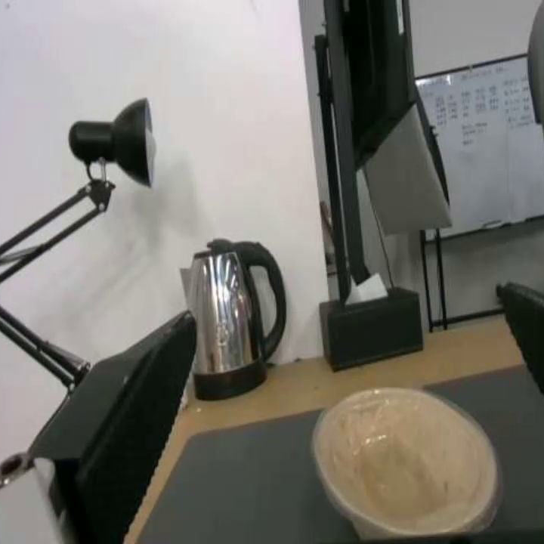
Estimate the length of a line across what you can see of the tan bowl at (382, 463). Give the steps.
Physical size ≈ 14.7 cm
Opposite edges: (317, 468), (495, 455)
Size in pixels = √((495 − 317)² + (468 − 455)²) = 178 px
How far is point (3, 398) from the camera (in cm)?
85.7
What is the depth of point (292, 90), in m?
0.831
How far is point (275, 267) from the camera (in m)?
0.791
